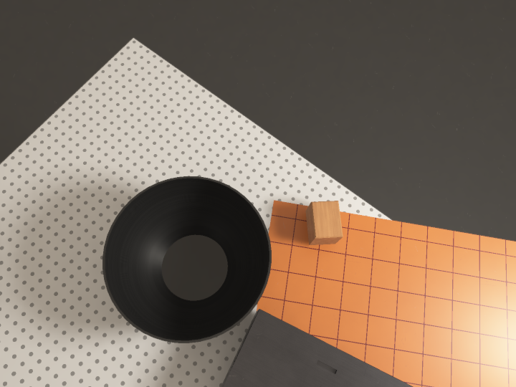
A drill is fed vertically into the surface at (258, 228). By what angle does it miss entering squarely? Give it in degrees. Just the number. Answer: 79
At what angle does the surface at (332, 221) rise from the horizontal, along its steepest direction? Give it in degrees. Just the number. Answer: 0
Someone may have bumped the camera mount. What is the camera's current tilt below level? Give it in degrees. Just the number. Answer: 72
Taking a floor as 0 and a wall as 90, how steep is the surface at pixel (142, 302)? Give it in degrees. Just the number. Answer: 57
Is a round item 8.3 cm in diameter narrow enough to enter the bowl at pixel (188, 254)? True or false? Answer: True.
